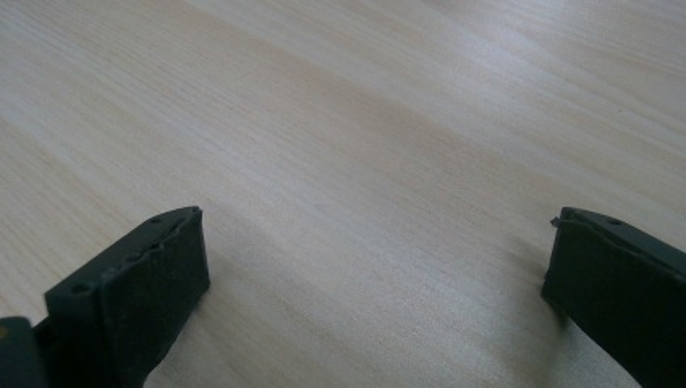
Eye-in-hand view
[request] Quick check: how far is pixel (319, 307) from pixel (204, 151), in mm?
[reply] I get 64 mm.
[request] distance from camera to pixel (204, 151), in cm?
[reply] Approximately 11.7 cm.
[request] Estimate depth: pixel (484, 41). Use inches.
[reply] Maybe 5.5 in.
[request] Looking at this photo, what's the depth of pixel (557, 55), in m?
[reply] Roughly 0.137 m.
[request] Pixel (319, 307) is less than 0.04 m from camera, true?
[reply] No
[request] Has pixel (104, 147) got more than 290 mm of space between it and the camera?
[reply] No
